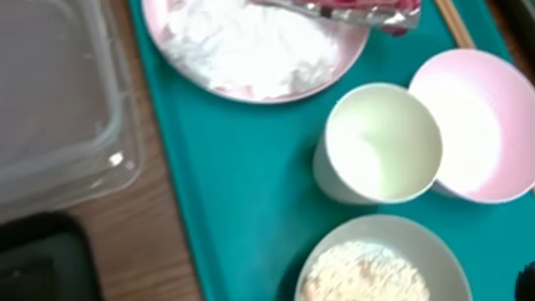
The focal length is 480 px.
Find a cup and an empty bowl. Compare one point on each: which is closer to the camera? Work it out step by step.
Cup: at (377, 144), depth ≈ 36.0 cm
Empty bowl: at (491, 123), depth ≈ 40.1 cm
Compare the depths: 36.0 < 40.1
Answer: cup
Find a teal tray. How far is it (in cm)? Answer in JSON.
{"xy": [224, 235], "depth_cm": 34.6}
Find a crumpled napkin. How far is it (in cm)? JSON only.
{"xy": [239, 42], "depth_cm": 37.9}
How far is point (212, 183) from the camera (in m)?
0.356
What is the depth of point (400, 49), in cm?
42.0
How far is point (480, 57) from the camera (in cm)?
37.8
